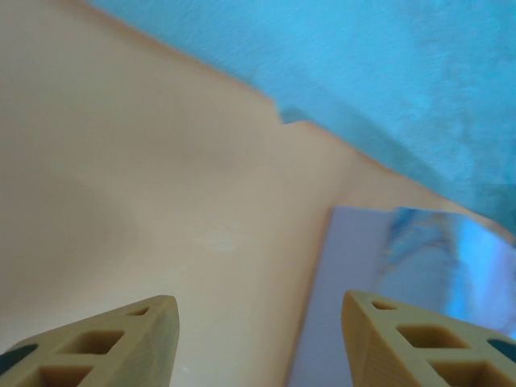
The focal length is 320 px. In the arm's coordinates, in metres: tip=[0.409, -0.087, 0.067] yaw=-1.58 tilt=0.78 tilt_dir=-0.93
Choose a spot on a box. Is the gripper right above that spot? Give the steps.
Box: pixel (379, 274)
Going straight down, the gripper lands at: (190, 273)
Offset right in the image ≈ 0.078 m
Offset up in the image ≈ -0.005 m
Image right, in the arm's axes = (cos(yaw), sin(yaw)) = (cos(-1.58), sin(-1.58)) = (-0.009, -1.000)
Image up, in the arm's axes = (-sin(yaw), cos(yaw)) = (1.000, -0.009)
Move = offset right × image right + offset up × image up = 0.078 × (-0.009, -1.000) + (-0.005) × (1.000, -0.009) = (-0.006, -0.078) m
New position = tip + move = (0.409, -0.087) + (-0.006, -0.078) = (0.403, -0.165) m
Distance to move = √((-0.006)² + (-0.078)²) = 0.078 m
Lined up (within 0.02 m)? 0.078 ≥ 0.02, so no
